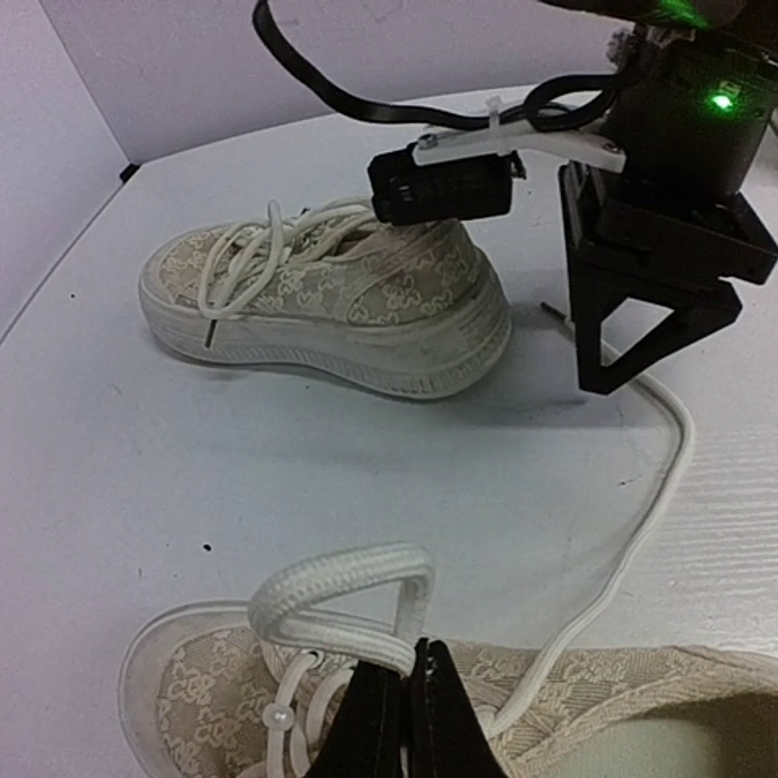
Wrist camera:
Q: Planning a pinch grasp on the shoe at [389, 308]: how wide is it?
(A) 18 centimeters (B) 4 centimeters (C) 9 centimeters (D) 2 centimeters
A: (C)
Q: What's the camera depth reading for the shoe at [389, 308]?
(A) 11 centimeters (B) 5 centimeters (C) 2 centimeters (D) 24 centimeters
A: (D)
